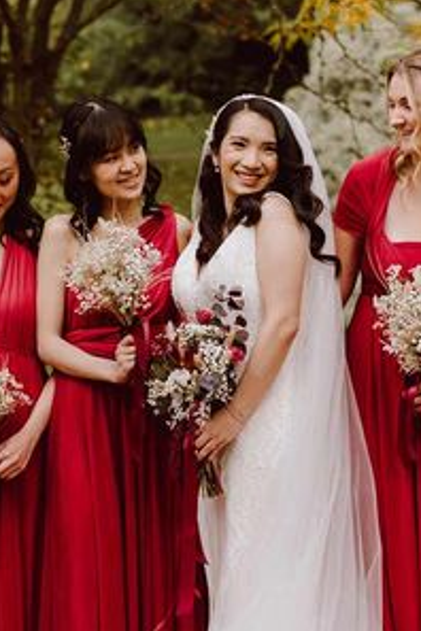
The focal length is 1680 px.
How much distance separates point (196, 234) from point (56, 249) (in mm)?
499

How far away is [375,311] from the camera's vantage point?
5.77 m

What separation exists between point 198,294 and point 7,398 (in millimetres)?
711

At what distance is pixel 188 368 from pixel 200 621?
3.45 ft

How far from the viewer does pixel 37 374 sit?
19.1 ft

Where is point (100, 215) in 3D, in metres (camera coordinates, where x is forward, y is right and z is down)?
(5.78, -0.37, -0.34)

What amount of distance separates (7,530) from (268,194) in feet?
4.83

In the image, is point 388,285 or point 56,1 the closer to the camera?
point 388,285

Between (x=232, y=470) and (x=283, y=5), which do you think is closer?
(x=232, y=470)

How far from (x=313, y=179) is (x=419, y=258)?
523mm

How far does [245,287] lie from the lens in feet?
17.3

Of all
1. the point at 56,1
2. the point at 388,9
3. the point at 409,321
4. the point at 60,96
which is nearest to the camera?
the point at 409,321

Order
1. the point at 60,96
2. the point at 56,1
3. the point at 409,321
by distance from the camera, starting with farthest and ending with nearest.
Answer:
the point at 60,96 > the point at 56,1 > the point at 409,321

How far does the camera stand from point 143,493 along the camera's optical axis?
5735mm

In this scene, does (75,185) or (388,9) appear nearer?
(75,185)

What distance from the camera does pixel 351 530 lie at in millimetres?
5369

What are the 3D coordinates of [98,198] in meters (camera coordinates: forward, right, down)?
(5.77, -0.38, -0.40)

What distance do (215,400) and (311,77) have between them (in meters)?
9.01

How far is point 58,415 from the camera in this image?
570 centimetres

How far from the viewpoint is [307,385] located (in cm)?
534

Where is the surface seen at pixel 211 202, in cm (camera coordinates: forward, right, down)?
(553, 0, -37)

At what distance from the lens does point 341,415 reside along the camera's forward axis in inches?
213

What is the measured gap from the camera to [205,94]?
1572cm
